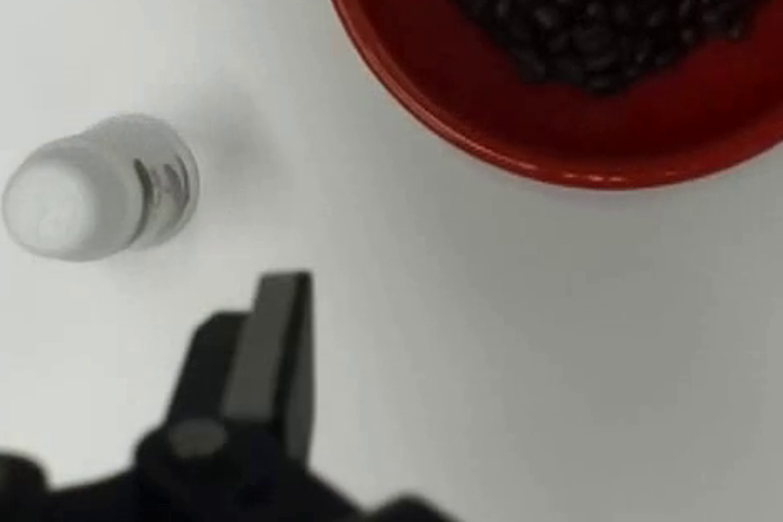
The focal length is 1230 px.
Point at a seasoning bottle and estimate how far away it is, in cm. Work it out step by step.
Location: (102, 188)
Edges: (80, 134), (119, 251)
Span in pixels = sqrt((119 - 80)^2 + (251 - 134)^2) = 123 px
Real span: about 3.4 cm
Distance = focal length * real span / span in pixels = 1230 * 3.4 / 123 = 34.0 cm
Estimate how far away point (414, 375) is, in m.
0.40
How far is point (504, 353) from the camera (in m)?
0.40
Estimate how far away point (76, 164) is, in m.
0.32
